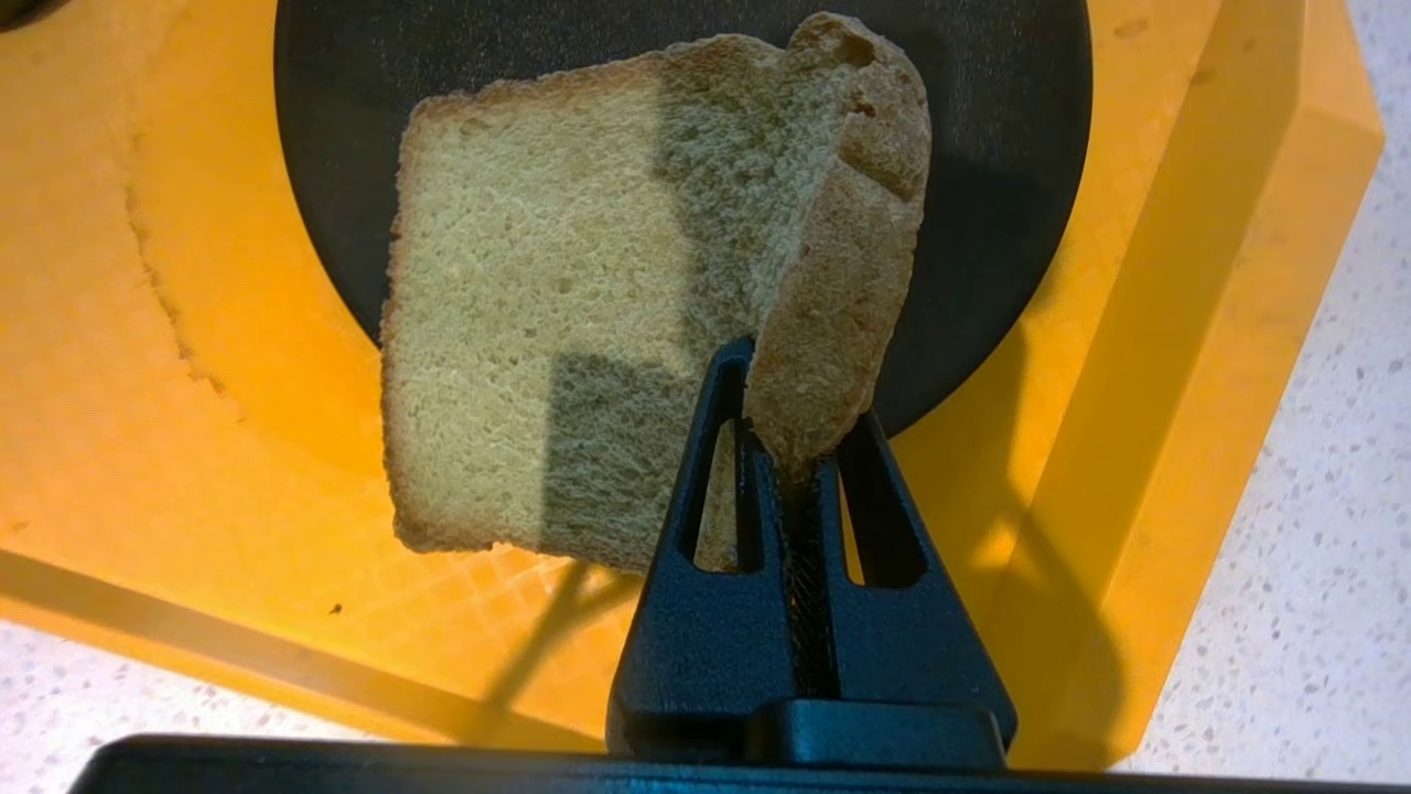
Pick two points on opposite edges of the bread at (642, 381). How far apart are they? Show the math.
Actual size ~ 9.9 cm
Edges: (625, 568), (674, 46)
Size in pixels = sqrt((674 - 625)**2 + (568 - 46)**2) = 524 px
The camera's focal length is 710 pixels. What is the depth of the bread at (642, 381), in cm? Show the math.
Depth = focal length * actual size / size in pixels = 710 * 9.9 / 524 = 13.4 cm
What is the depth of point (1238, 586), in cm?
21.6
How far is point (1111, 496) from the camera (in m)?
0.189
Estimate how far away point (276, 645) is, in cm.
20.0
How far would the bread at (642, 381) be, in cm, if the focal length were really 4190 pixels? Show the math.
Depth = focal length * actual size / size in pixels = 4190 * 9.9 / 524 = 79.2 cm
